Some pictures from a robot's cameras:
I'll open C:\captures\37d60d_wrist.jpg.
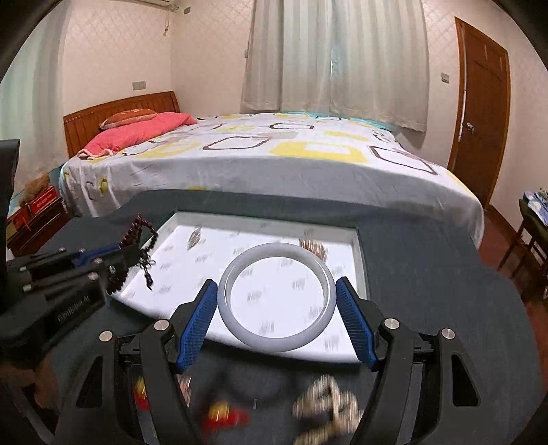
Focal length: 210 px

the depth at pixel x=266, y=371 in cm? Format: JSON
{"answer_cm": 17.1}

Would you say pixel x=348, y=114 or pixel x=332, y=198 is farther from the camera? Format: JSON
{"answer": "pixel x=348, y=114"}

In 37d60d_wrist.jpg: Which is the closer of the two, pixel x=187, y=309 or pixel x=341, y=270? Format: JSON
{"answer": "pixel x=187, y=309"}

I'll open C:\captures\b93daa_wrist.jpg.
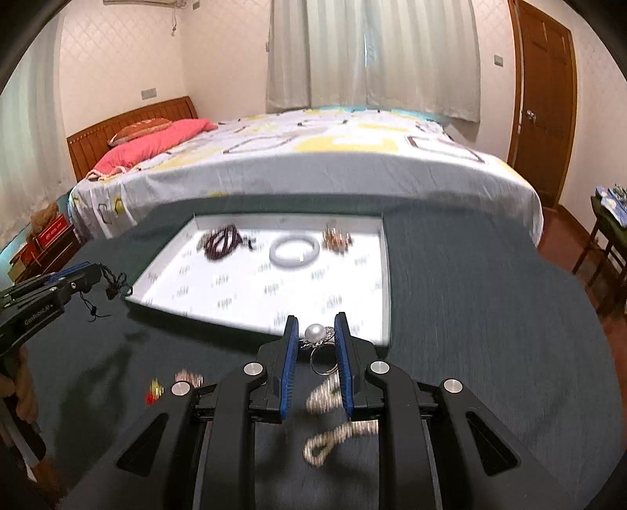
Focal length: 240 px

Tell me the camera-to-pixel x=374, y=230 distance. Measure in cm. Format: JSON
{"answer_cm": 34.4}

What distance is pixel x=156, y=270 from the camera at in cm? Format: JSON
{"answer_cm": 30.5}

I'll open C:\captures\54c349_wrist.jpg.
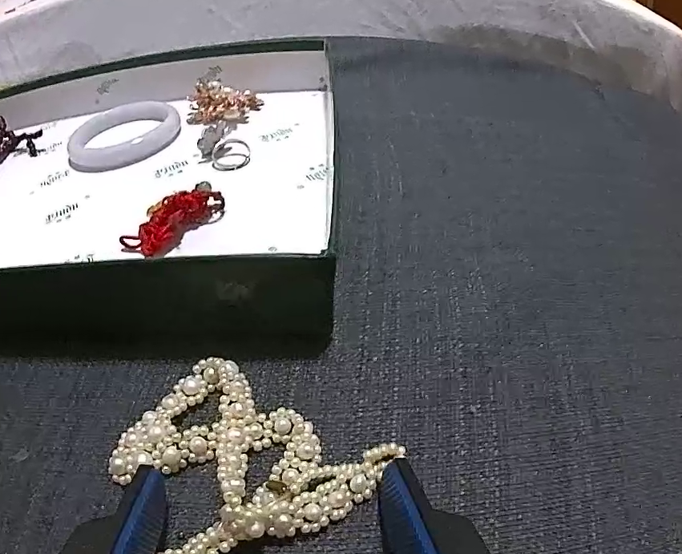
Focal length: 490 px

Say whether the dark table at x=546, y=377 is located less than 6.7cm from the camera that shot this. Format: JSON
{"answer": false}

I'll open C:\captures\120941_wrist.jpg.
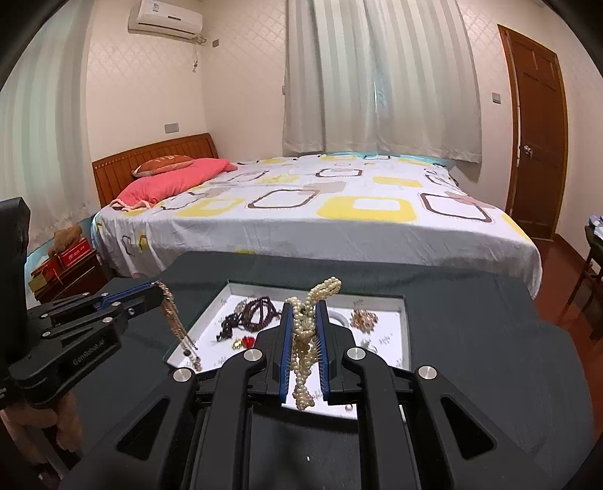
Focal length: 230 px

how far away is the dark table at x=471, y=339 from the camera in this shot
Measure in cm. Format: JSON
{"answer_cm": 27.6}

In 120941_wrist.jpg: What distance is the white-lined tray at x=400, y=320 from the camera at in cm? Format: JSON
{"answer_cm": 33.5}

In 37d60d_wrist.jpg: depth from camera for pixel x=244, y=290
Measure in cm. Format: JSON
{"answer_cm": 25.6}

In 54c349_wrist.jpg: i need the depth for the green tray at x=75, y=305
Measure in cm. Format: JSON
{"answer_cm": 14.1}

